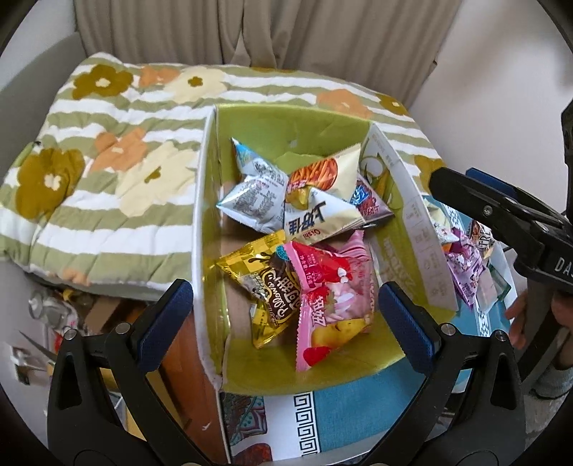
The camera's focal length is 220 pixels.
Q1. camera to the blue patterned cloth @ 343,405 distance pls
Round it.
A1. 0.21 m

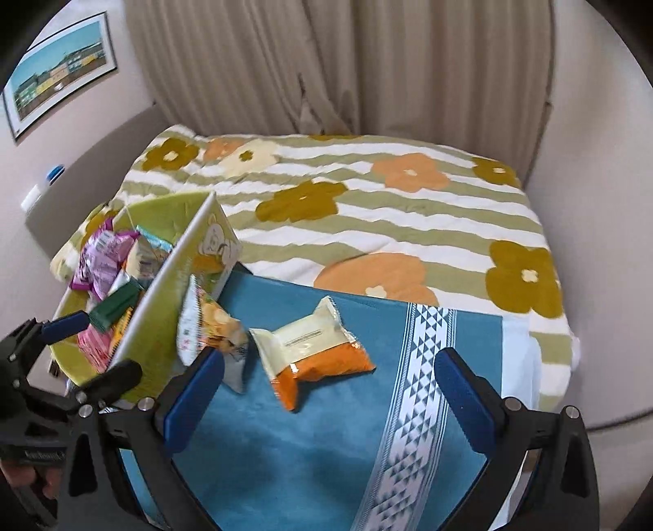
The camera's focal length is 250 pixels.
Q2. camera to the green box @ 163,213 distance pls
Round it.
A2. 0.36 m

